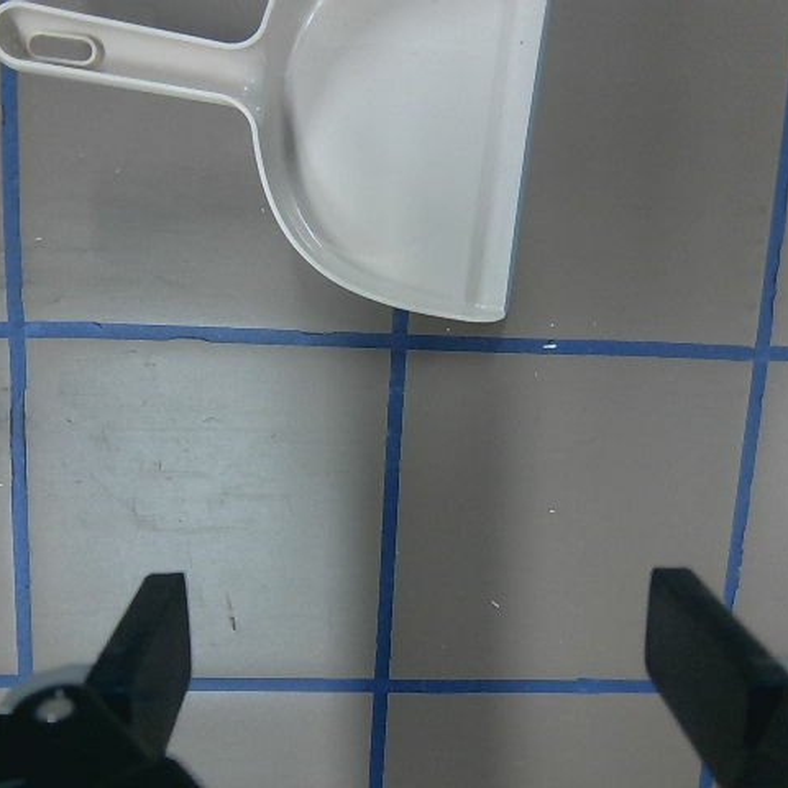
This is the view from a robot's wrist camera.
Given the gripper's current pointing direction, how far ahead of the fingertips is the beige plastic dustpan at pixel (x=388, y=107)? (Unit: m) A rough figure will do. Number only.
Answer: 0.34
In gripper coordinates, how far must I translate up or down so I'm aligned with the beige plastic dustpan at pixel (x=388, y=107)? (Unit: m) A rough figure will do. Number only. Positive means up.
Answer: 0.14
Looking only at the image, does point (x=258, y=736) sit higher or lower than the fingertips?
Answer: lower
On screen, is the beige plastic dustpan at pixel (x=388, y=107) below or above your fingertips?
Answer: above
